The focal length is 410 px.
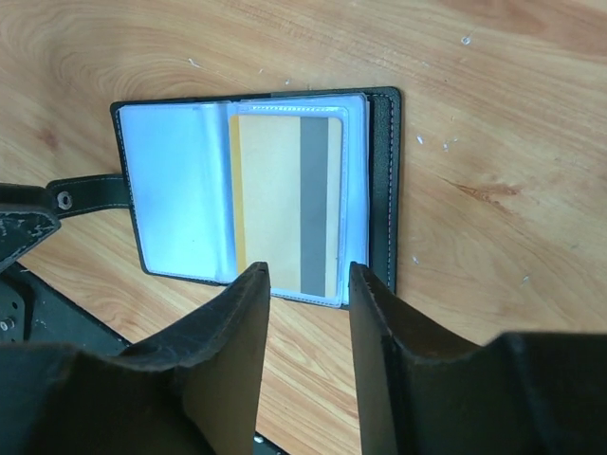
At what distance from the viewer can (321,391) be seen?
0.760 feet

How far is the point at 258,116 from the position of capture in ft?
0.609

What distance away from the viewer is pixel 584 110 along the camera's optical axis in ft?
0.468

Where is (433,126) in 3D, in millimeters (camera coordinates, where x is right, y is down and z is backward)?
(53, -41, -165)

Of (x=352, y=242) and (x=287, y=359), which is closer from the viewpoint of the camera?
(x=352, y=242)

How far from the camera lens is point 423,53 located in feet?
0.519

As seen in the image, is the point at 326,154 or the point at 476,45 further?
the point at 326,154

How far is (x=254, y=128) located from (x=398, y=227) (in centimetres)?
8.0

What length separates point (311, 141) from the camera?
17.9cm

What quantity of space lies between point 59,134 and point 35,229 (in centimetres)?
10.1

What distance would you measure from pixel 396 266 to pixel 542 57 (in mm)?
100

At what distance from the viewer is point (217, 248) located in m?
0.219

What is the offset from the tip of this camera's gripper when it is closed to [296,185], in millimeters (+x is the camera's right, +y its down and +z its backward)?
(1, -37, -39)

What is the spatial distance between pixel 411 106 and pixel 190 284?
16.3 cm

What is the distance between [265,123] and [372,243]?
0.239 ft

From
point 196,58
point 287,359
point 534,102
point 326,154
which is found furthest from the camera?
point 287,359

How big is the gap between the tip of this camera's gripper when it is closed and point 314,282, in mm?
52

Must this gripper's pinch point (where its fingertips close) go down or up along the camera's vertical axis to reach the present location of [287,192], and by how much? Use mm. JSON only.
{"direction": "up", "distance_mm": 33}

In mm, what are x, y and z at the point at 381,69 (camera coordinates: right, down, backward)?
(32, -65, -167)

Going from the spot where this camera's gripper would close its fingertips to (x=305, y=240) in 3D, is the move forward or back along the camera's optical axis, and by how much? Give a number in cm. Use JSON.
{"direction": "forward", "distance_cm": 4.6}

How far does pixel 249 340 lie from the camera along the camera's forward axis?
0.100 meters

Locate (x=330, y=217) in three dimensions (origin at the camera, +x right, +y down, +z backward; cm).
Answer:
(1.2, -0.5, -18.6)

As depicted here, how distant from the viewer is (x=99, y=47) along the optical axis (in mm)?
222

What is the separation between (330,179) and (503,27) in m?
0.087

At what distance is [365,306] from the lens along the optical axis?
0.102m

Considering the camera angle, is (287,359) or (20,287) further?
(20,287)

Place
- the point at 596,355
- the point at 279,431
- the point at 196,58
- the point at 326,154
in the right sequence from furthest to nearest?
the point at 279,431
the point at 196,58
the point at 326,154
the point at 596,355
